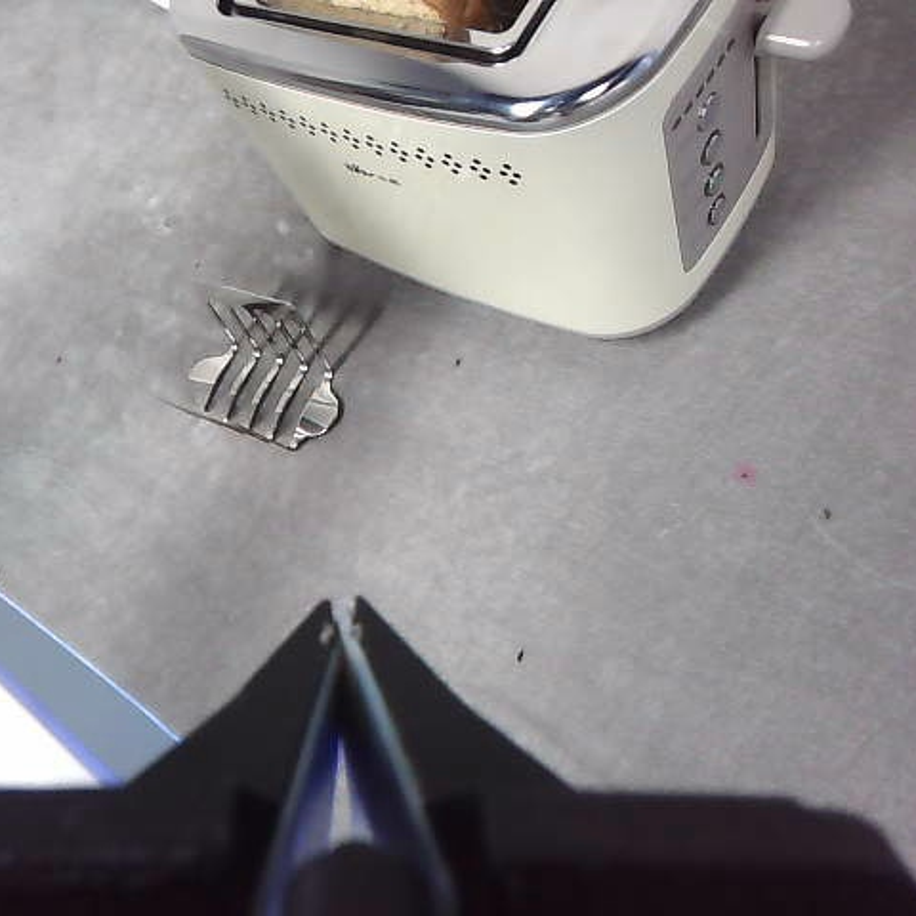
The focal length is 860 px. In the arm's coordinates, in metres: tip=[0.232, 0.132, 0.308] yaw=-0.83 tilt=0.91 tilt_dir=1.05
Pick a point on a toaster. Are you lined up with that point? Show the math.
Toaster: pixel (550, 161)
Spot straight below the gripper: (590, 826)
Offset right in the picture ≈ 0.030 m, after correcting for the viewing angle (in raw pixels, the point is left of the landing spot)
Offset up in the picture ≈ 0.212 m
Picture right, in the arm's axes = (cos(yaw), sin(yaw)) = (cos(-0.83), sin(-0.83)) = (0.675, -0.738)
Picture up, in the arm's axes = (-sin(yaw), cos(yaw)) = (0.738, 0.675)
Move = offset right × picture right + offset up × picture up = 0.030 × (0.675, -0.738) + 0.212 × (0.738, 0.675) = (0.177, 0.121) m
Target = tip + move = (0.232, 0.132) + (0.177, 0.121) = (0.409, 0.253) m
Distance to move = √(0.177² + 0.121²) = 0.214 m
Lined up (within 0.02 m)? 0.214 ≥ 0.02, so no
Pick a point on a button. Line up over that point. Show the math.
Button: pixel (712, 147)
Spot straight below the gripper: (590, 826)
Offset right in the picture ≈ 0.091 m
Offset up in the picture ≈ 0.242 m
Picture right, in the arm's axes = (cos(yaw), sin(yaw)) = (cos(-0.83), sin(-0.83)) = (0.675, -0.738)
Picture up, in the arm's axes = (-sin(yaw), cos(yaw)) = (0.738, 0.675)
Move = offset right × picture right + offset up × picture up = 0.091 × (0.675, -0.738) + 0.242 × (0.738, 0.675) = (0.240, 0.096) m
Target = tip + move = (0.232, 0.132) + (0.240, 0.096) = (0.472, 0.228) m
Distance to move = √(0.240² + 0.096²) = 0.258 m
Already lined up (within 0.02 m)? 0.258 ≥ 0.02, so no
